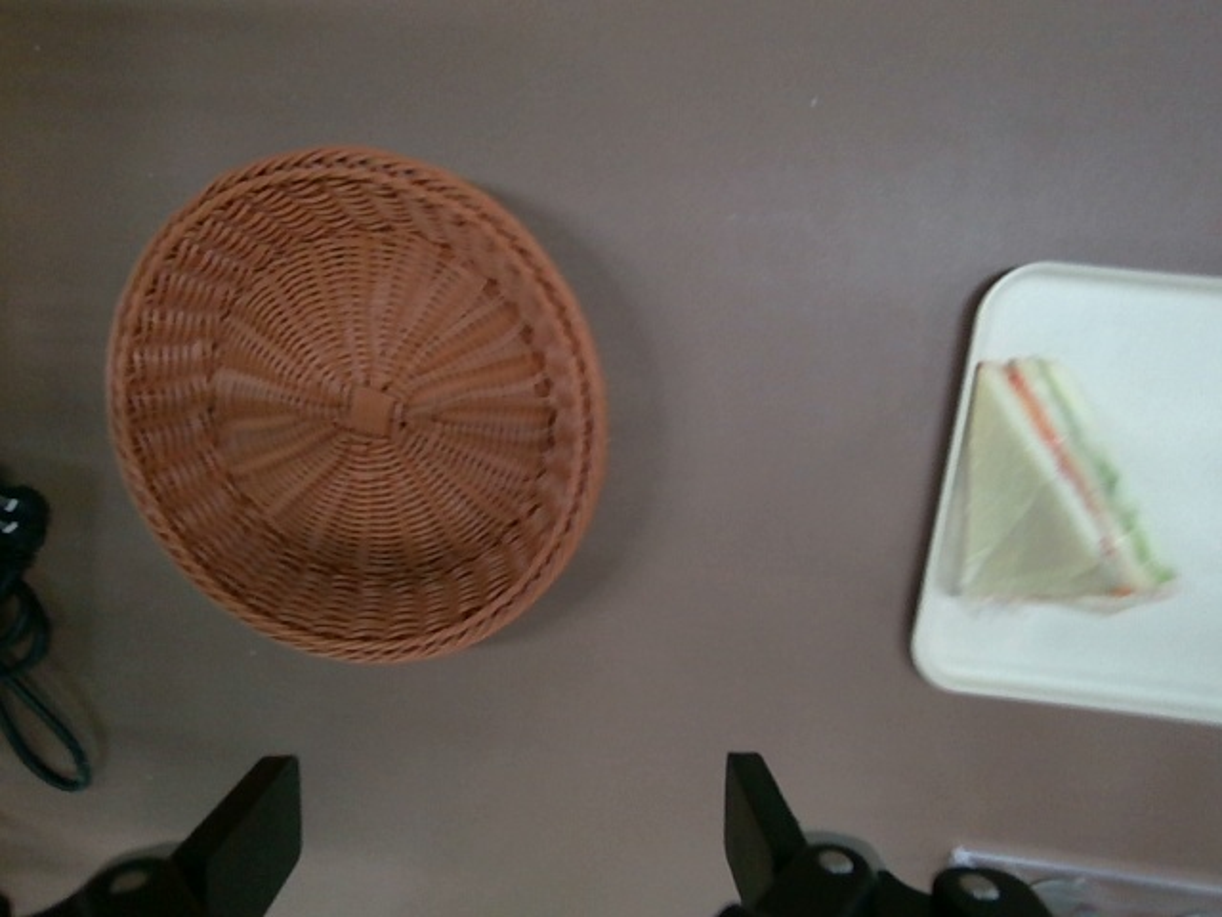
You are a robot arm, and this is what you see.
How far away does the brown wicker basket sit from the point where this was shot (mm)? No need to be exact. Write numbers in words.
four hundred fifty-six millimetres
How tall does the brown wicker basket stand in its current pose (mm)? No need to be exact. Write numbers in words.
fifty-seven millimetres
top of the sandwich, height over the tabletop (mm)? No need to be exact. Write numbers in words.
forty-eight millimetres
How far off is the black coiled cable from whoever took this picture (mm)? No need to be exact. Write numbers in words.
four hundred eighty-four millimetres
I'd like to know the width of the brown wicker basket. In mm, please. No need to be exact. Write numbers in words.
two hundred eighty-seven millimetres
